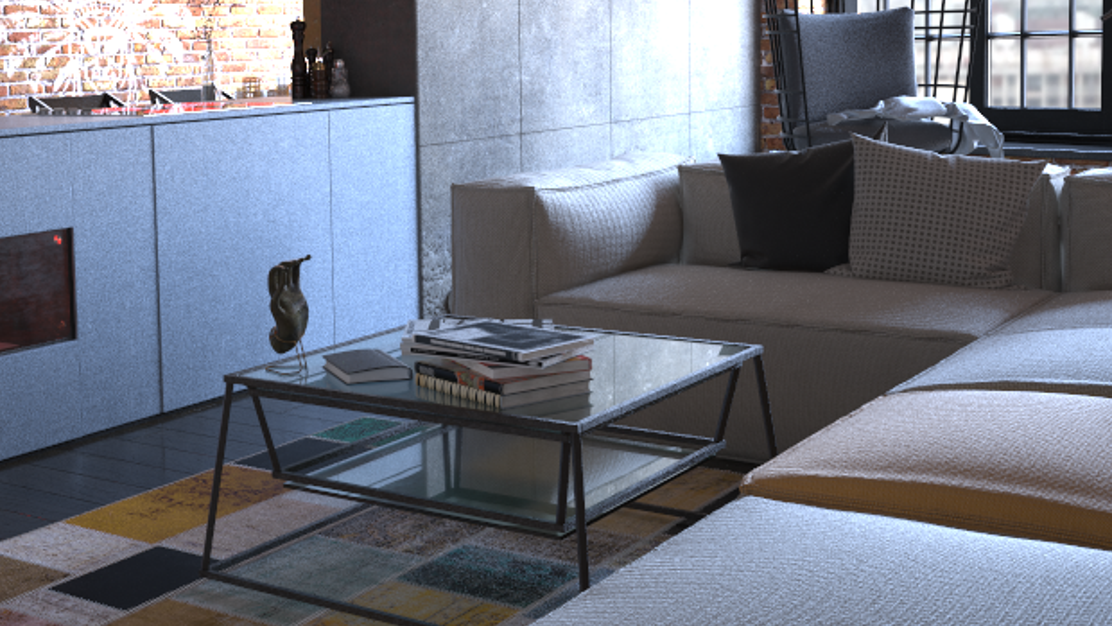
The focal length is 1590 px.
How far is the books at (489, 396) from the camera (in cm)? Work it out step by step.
Edge pixels: (416, 383), (589, 390)
Actual size ≈ 31.0 cm
Size in pixels = √((589 - 416)² + (390 - 383)²) = 173 px
Depth = focal length · actual size / size in pixels = 1590 · 31.0 / 173 = 284.9 cm
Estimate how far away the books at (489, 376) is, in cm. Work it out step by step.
Edge pixels: (416, 372), (591, 370)
Actual size ≈ 31.3 cm
Size in pixels = √((591 - 416)² + (372 - 370)²) = 175 px
Depth = focal length · actual size / size in pixels = 1590 · 31.3 / 175 = 284.4 cm
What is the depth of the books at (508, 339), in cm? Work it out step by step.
Edge pixels: (407, 327), (586, 346)
Actual size ≈ 32.1 cm
Size in pixels = √((586 - 407)² + (346 - 327)²) = 180 px
Depth = focal length · actual size / size in pixels = 1590 · 32.1 / 180 = 283.6 cm
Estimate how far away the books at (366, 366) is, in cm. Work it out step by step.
Edge pixels: (324, 370), (403, 363)
Actual size ≈ 14.9 cm
Size in pixels = √((403 - 324)² + (370 - 363)²) = 79 px
Depth = focal length · actual size / size in pixels = 1590 · 14.9 / 79 = 299.9 cm
